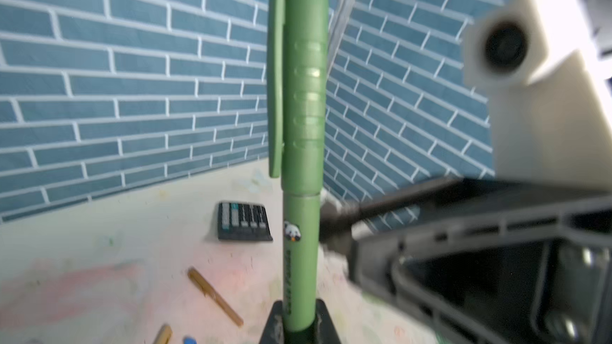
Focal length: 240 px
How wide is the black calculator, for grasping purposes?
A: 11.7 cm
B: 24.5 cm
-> A: 11.7 cm
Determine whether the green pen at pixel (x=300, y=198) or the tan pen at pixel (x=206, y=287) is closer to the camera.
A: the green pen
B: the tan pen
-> A: the green pen
